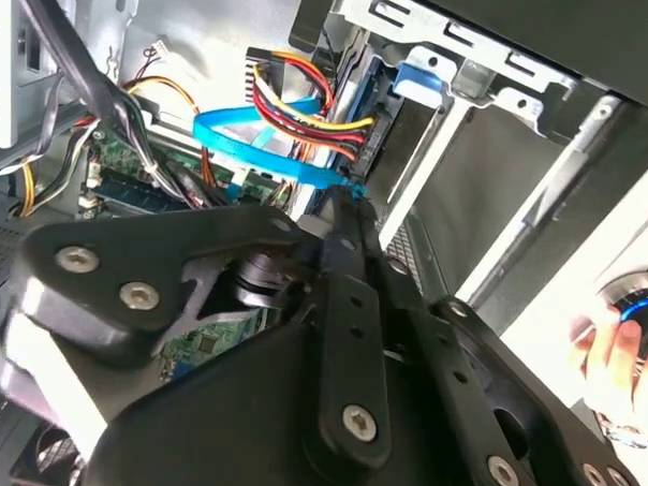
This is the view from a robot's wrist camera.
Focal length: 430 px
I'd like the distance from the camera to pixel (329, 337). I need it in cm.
approx. 7.7 cm
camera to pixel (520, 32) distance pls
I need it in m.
approx. 0.124 m
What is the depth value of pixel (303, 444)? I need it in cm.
approx. 6.3 cm
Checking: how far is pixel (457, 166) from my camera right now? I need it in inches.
approx. 11.3 in
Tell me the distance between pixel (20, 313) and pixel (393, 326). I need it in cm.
approx. 7.7 cm
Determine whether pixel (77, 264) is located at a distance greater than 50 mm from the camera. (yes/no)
yes
